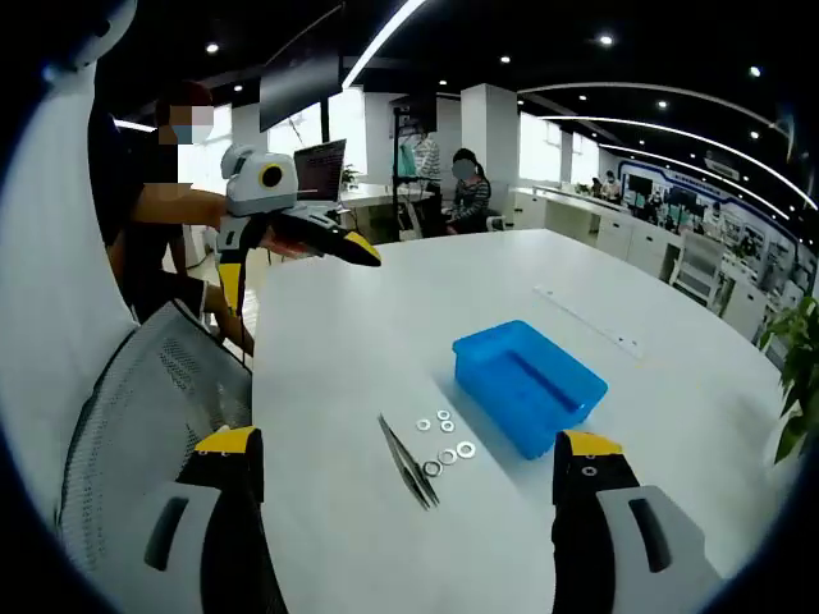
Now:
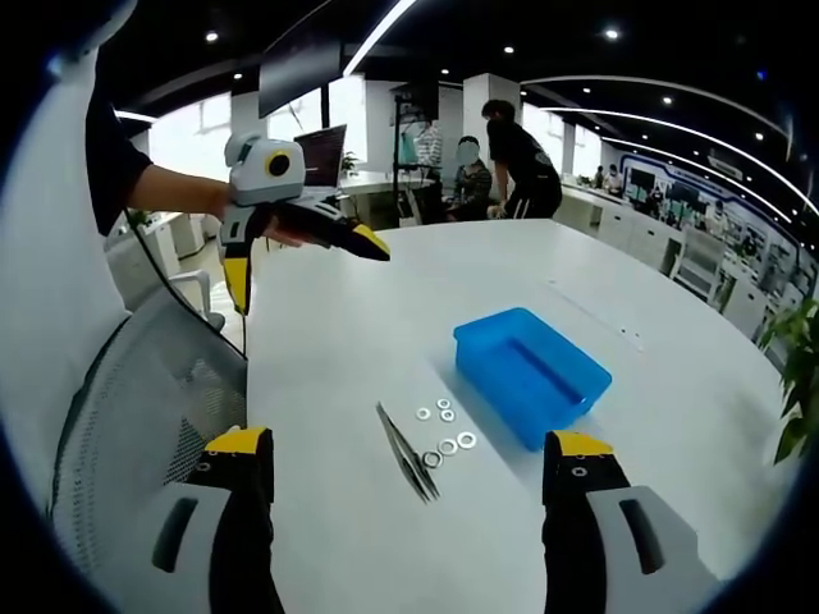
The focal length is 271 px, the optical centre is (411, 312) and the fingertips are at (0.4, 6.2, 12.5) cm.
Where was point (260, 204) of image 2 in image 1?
[255, 214]
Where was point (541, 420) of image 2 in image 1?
[539, 429]
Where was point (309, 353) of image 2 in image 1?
[311, 366]
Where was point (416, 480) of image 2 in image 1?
[417, 488]
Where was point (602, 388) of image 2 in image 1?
[598, 396]
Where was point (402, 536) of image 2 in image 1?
[404, 542]
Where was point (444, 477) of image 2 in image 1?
[444, 486]
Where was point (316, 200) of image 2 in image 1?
[310, 210]
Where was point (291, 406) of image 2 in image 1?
[293, 417]
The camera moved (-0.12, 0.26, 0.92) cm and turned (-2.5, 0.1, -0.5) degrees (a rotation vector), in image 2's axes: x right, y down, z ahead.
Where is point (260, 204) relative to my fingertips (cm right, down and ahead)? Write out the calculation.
Match in image 1: (255, 214)
Lens distortion: too large to triangulate
Depth ~ 22.4 cm
Right of the camera ~ -15.0 cm
Down from the camera ~ -10.8 cm
From the fingertips = (right, down, depth) - fingertips = (-15.0, -10.8, 22.4) - (0.4, 6.2, 12.5) = (-15.4, -17.0, 9.9) cm
Between the fingers? no
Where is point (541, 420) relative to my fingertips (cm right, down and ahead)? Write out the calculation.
Match in image 1: (539, 429)
Lens distortion: too large to triangulate
Depth ~ 20.2 cm
Right of the camera ~ 11.4 cm
Down from the camera ~ 9.4 cm
From the fingertips = (right, down, depth) - fingertips = (11.4, 9.4, 20.2) - (0.4, 6.2, 12.5) = (11.0, 3.2, 7.7) cm
Between the fingers? no
